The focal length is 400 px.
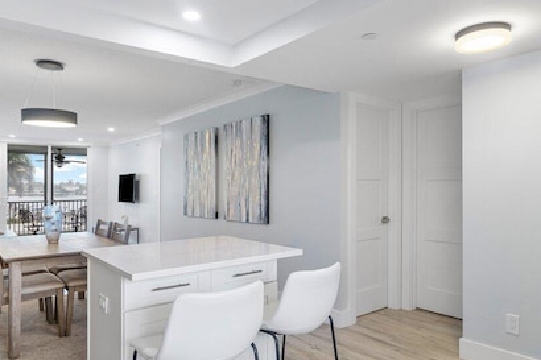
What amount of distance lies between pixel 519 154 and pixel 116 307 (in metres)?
2.73

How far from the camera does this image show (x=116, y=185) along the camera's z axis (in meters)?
9.89

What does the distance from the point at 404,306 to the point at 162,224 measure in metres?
4.14

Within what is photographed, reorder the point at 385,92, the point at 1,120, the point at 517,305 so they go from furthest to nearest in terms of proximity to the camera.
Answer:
the point at 1,120
the point at 385,92
the point at 517,305

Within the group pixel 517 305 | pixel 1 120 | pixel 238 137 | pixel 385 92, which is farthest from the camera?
pixel 1 120

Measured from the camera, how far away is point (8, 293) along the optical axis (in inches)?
130

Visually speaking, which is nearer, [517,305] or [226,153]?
[517,305]

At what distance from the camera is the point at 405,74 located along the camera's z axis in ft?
10.8

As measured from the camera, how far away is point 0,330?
3712 millimetres

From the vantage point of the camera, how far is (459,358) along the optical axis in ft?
9.87

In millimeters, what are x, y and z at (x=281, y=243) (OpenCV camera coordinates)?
(129, 693, 4348)

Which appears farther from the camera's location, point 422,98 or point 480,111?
point 422,98

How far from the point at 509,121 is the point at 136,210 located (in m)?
7.51

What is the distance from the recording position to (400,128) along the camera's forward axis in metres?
4.37

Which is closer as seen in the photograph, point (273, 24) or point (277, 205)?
point (273, 24)

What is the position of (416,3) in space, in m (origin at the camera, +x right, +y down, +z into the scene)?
(0.75, -0.90, 2.06)

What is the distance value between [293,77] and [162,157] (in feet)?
13.1

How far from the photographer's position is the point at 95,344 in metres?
2.30

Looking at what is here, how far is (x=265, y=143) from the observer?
14.8ft

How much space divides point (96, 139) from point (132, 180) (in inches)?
67.5

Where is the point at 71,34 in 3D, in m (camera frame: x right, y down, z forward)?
(-1.21, -0.88, 2.57)

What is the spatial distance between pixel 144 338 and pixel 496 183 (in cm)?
253

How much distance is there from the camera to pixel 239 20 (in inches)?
108
